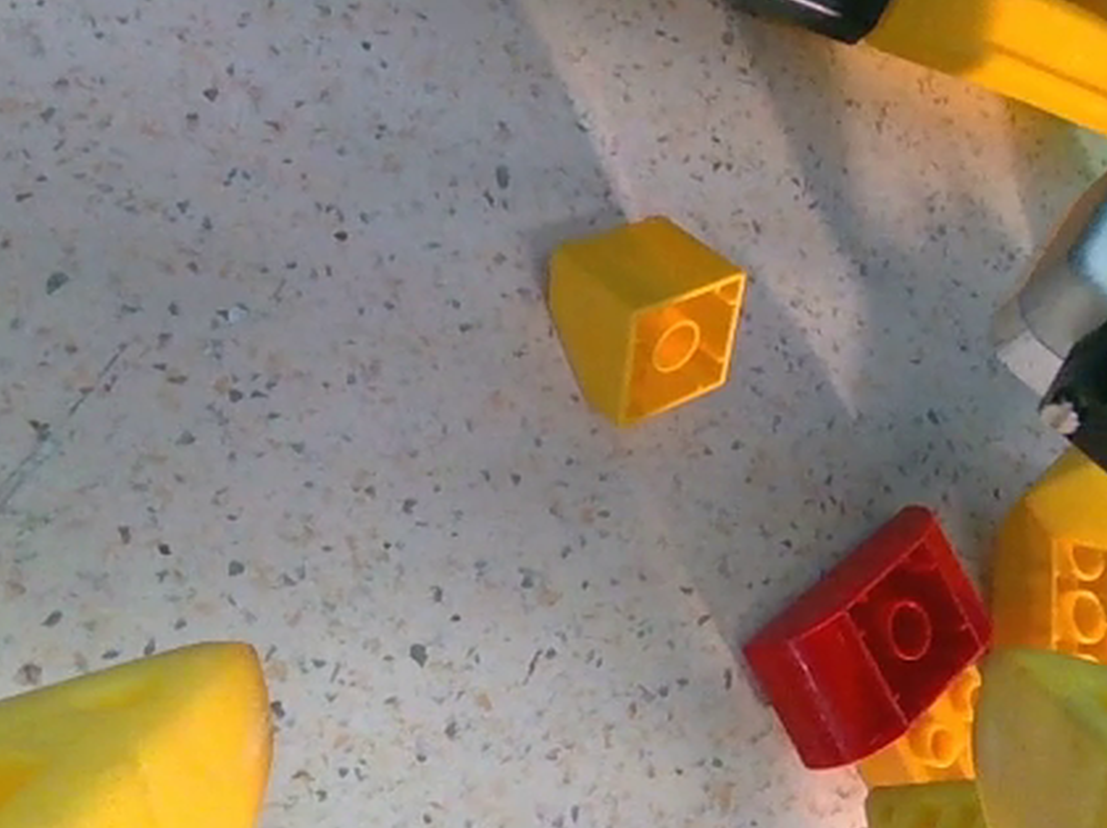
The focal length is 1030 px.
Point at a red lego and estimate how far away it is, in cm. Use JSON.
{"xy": [863, 650], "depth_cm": 22.2}
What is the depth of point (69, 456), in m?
0.179
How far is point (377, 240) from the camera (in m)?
0.217
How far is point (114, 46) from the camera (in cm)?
20.0
